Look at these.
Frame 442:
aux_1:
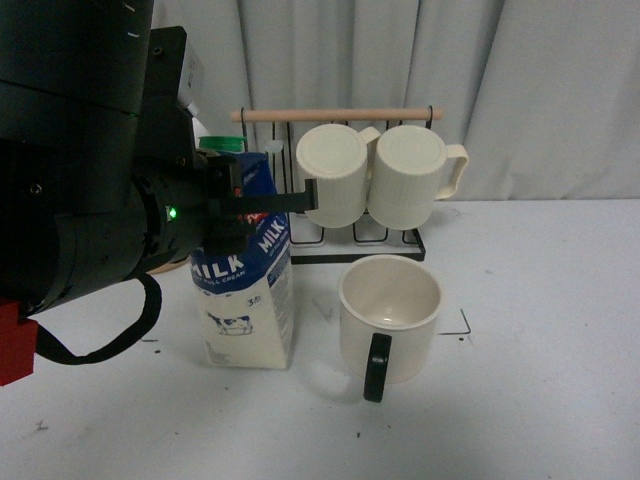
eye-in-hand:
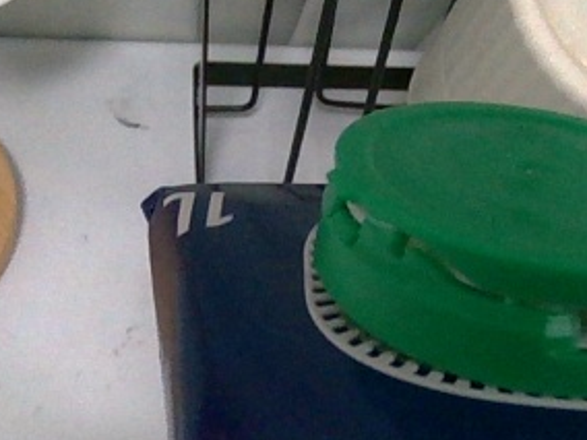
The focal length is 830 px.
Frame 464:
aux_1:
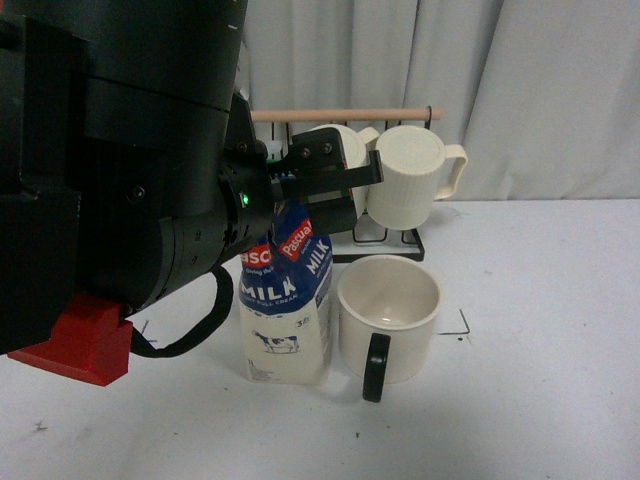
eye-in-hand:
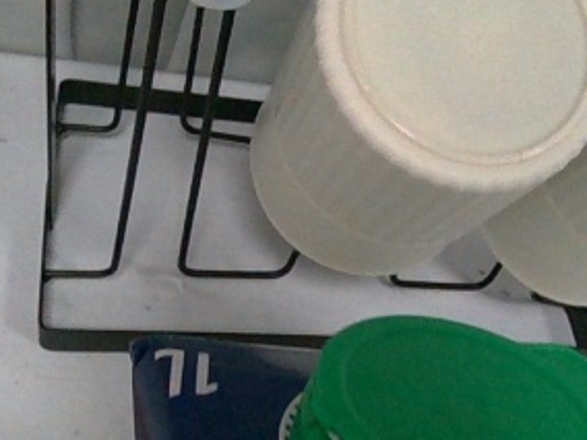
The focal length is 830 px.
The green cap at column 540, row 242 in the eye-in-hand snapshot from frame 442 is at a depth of 8.1 cm.
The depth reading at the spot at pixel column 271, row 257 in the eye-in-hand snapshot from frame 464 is 33.2 cm.
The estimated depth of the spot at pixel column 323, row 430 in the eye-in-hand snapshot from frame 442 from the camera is 7.4 cm.
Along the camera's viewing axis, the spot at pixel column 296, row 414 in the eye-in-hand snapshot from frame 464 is 8.1 cm out.
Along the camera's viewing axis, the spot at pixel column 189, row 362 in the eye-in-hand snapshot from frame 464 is 9.2 cm out.
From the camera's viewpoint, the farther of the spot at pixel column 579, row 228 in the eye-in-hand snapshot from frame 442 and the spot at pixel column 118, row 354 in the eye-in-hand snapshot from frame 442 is the spot at pixel column 118, row 354 in the eye-in-hand snapshot from frame 442.
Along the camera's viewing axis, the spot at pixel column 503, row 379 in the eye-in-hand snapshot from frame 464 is 8.1 cm out.
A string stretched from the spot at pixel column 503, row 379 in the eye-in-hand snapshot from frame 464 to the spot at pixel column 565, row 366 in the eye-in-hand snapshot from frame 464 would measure 0.9 cm.
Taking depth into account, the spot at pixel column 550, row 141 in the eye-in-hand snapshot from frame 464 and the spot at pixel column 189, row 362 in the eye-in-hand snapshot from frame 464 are 12.5 cm apart.
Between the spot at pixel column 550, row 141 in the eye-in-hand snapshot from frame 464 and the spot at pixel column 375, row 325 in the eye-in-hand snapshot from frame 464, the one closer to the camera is the spot at pixel column 375, row 325 in the eye-in-hand snapshot from frame 464.
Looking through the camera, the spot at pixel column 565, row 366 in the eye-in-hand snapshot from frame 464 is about 8.6 cm away.
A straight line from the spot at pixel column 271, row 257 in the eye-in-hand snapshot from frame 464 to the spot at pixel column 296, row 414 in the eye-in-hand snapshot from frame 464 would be 25.1 cm long.
